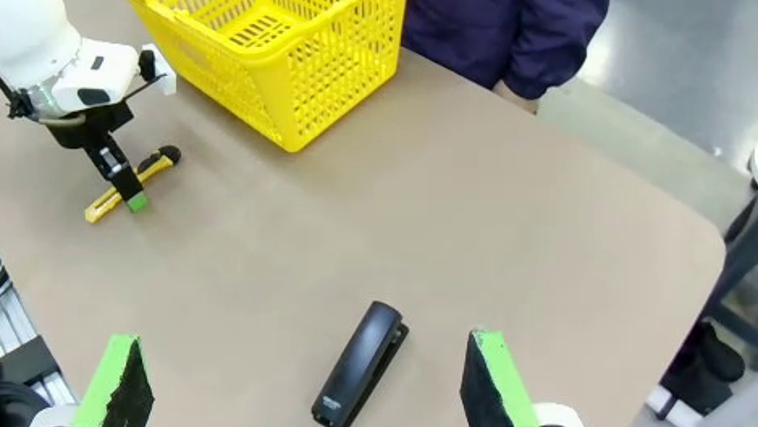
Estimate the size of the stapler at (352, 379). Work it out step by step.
Actual span ~ 11.8 cm
Edges: (324, 426), (395, 308)
Span in pixels = sqrt((395 - 324)**2 + (426 - 308)**2) = 138 px
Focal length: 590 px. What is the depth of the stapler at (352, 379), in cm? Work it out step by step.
Distance from the camera = focal length * actual span / span in pixels = 590 * 11.8 / 138 = 50.4 cm
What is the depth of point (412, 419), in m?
0.475
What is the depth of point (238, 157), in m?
0.719
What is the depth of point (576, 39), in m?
0.670
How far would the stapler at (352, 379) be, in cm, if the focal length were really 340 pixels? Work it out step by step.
Distance from the camera = focal length * actual span / span in pixels = 340 * 11.8 / 138 = 29.1 cm
